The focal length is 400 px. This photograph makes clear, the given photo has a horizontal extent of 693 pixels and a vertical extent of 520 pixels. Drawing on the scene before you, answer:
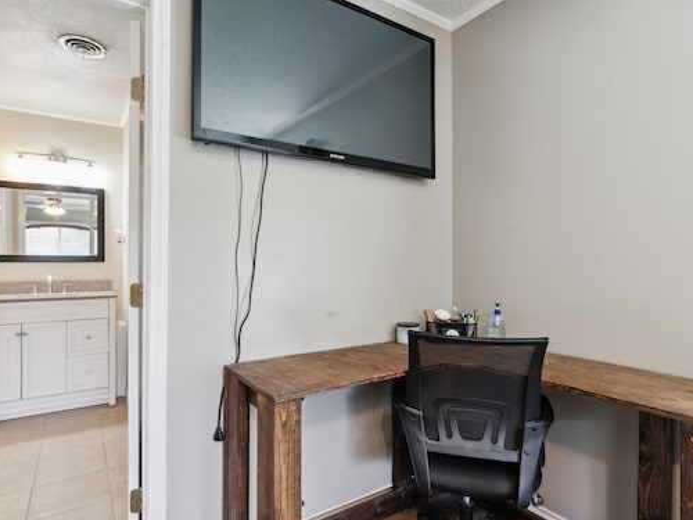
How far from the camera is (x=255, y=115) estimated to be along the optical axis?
1.54m

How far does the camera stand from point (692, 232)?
144 centimetres

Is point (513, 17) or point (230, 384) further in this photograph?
point (513, 17)

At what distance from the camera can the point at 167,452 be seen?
141cm

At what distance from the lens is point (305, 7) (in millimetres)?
1671

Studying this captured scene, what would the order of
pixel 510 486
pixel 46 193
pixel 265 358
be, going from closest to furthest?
pixel 510 486 → pixel 265 358 → pixel 46 193

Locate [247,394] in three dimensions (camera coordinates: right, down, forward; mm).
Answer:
(-367, 493, 1465)

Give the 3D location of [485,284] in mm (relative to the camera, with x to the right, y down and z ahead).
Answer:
(714, 127, 2102)

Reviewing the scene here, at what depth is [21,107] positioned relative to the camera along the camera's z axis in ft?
10.8

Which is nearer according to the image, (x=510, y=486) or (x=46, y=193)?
(x=510, y=486)

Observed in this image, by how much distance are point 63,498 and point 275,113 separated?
221cm

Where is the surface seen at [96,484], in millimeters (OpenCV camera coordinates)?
(-1375, 1229, 2158)

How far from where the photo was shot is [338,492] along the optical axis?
1.86 metres

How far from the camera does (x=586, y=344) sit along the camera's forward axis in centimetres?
172

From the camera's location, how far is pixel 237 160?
157 centimetres

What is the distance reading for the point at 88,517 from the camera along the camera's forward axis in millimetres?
1884

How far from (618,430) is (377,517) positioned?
1110 mm

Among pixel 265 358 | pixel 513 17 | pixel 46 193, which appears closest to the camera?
pixel 265 358

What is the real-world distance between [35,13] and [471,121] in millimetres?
2370

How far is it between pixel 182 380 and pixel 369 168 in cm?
123

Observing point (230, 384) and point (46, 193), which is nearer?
point (230, 384)

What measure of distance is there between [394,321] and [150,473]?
4.05 feet

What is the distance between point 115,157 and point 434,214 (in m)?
3.21
